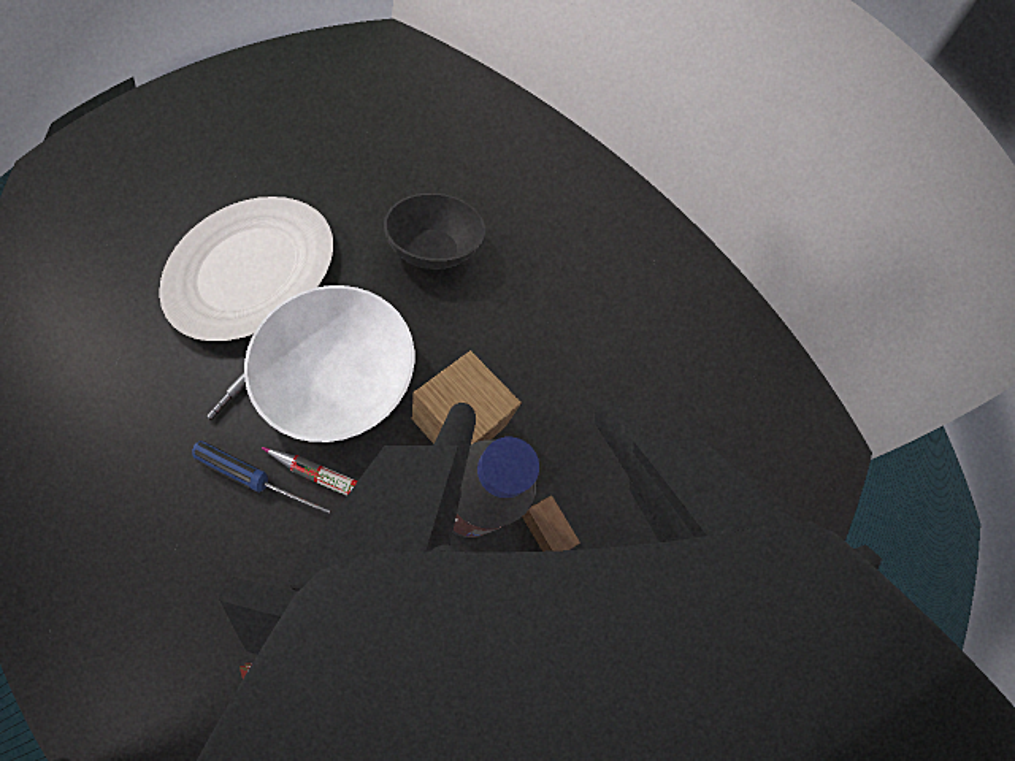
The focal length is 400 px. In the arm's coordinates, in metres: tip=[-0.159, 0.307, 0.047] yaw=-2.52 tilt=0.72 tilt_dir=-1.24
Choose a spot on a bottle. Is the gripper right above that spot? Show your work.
Bottle: pixel (501, 479)
Going straight down, the gripper lands at: (503, 454)
Offset right in the picture ≈ 0.000 m
Offset up in the picture ≈ -0.014 m
Picture right, in the arm's axes = (cos(yaw), sin(yaw)) = (cos(-2.52), sin(-2.52)) = (-0.813, -0.582)
Picture up, in the arm's axes = (-sin(yaw), cos(yaw)) = (0.582, -0.813)
Move = offset right * picture right + offset up * picture up = 0.000 * (-0.813, -0.582) + (-0.014) * (0.582, -0.813) = (-0.008, 0.011) m
New position = tip + move = (-0.159, 0.307) + (-0.008, 0.011) = (-0.167, 0.318) m
Distance to move = sqrt((-0.008)^2 + 0.011^2) = 0.014 m
Lined up (within 0.02 m)? 0.014 < 0.02, so yes
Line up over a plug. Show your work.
Plug: pixel (229, 395)
Going straight down, the gripper lands at: (503, 454)
Offset right in the picture ≈ -0.220 m
Offset up in the picture ≈ 0.066 m
Picture right, in the arm's axes = (cos(yaw), sin(yaw)) = (cos(-2.52), sin(-2.52)) = (-0.813, -0.582)
Picture up, in the arm's axes = (-sin(yaw), cos(yaw)) = (0.582, -0.813)
Move = offset right * picture right + offset up * picture up = -0.220 * (-0.813, -0.582) + 0.066 * (0.582, -0.813) = (0.217, 0.074) m
New position = tip + move = (-0.159, 0.307) + (0.217, 0.074) = (0.058, 0.381) m
Distance to move = sqrt(0.217^2 + 0.074^2) = 0.229 m
Lined up before moving (within 0.02 m)? 0.229 >= 0.02, so no
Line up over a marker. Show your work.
Marker: pixel (314, 471)
Going straight down, the gripper lands at: (503, 454)
Offset right in the picture ≈ -0.123 m
Offset up in the picture ≈ 0.008 m, after correcting for the viewing angle (in raw pixels, the point is below the landing spot)
Picture right, in the arm's axes = (cos(yaw), sin(yaw)) = (cos(-2.52), sin(-2.52)) = (-0.813, -0.582)
Picture up, in the arm's axes = (-sin(yaw), cos(yaw)) = (0.582, -0.813)
Move = offset right * picture right + offset up * picture up = -0.123 * (-0.813, -0.582) + 0.008 * (0.582, -0.813) = (0.105, 0.065) m
New position = tip + move = (-0.159, 0.307) + (0.105, 0.065) = (-0.054, 0.372) m
Distance to move = sqrt(0.105^2 + 0.065^2) = 0.123 m
Lined up before moving (within 0.02 m)? 0.123 >= 0.02, so no
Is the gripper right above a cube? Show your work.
Cube: pixel (468, 389)
Going straight down, the gripper lands at: (503, 454)
Offset right in the picture ≈ -0.006 m
Offset up in the picture ≈ 0.073 m
Picture right, in the arm's axes = (cos(yaw), sin(yaw)) = (cos(-2.52), sin(-2.52)) = (-0.813, -0.582)
Picture up, in the arm's axes = (-sin(yaw), cos(yaw)) = (0.582, -0.813)
Move = offset right * picture right + offset up * picture up = -0.006 * (-0.813, -0.582) + 0.073 * (0.582, -0.813) = (0.047, -0.056) m
New position = tip + move = (-0.159, 0.307) + (0.047, -0.056) = (-0.112, 0.251) m
Distance to move = sqrt(0.047^2 + (-0.056)^2) = 0.073 m
Lined up (within 0.02 m)? 0.073 >= 0.02, so no
